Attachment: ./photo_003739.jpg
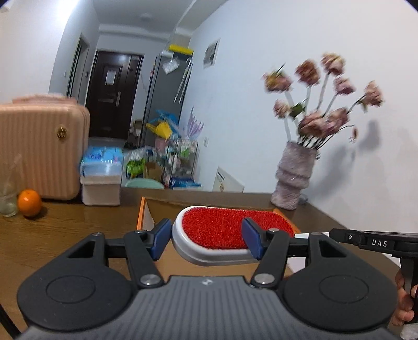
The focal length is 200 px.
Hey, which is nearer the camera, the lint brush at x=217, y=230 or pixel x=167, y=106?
the lint brush at x=217, y=230
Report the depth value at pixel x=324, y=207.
72.8 cm
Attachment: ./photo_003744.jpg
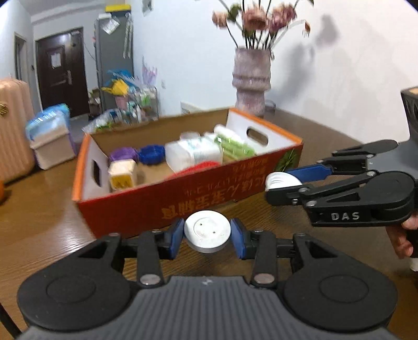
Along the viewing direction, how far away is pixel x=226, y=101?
108.5 cm
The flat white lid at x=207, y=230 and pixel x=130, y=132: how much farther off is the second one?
21.8 cm
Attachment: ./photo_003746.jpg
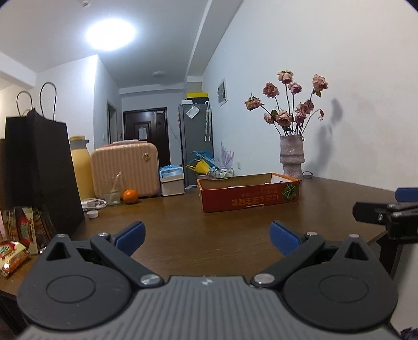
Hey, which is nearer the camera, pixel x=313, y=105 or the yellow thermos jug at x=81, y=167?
the yellow thermos jug at x=81, y=167
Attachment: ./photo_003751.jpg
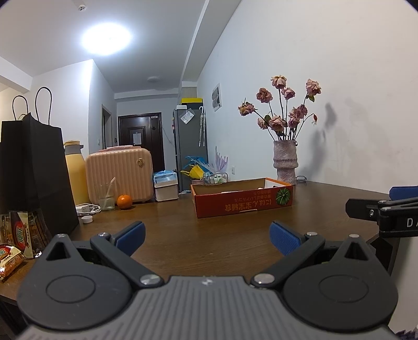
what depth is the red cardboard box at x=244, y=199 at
58.4 cm
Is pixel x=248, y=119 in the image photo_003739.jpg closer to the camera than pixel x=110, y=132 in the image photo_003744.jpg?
no
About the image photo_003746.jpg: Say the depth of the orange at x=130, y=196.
71.7 cm
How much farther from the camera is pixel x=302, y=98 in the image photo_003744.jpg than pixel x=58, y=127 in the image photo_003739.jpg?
33.8 cm
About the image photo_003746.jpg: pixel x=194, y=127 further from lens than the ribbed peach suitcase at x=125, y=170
yes
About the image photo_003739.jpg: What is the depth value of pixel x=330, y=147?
72.0 cm
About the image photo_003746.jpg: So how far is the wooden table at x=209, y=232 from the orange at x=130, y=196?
41.7 cm
